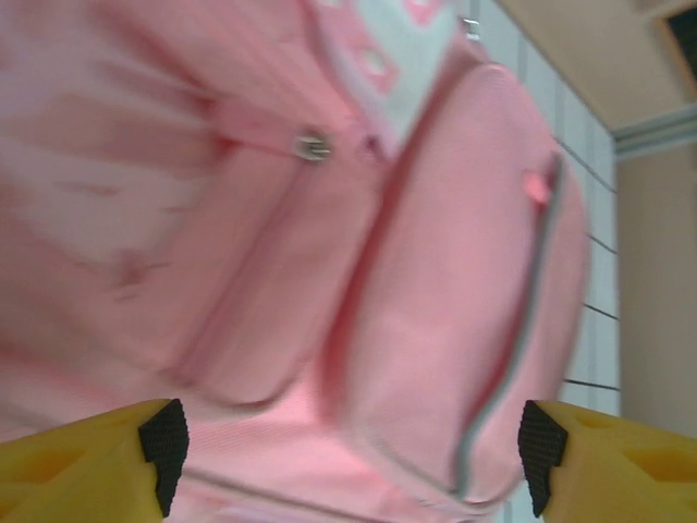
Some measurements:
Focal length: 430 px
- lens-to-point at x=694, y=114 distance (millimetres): 665
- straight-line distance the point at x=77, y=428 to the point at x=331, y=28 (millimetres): 161
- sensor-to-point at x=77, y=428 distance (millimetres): 76
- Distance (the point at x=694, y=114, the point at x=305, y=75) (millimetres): 768
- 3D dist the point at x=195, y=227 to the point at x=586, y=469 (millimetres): 114
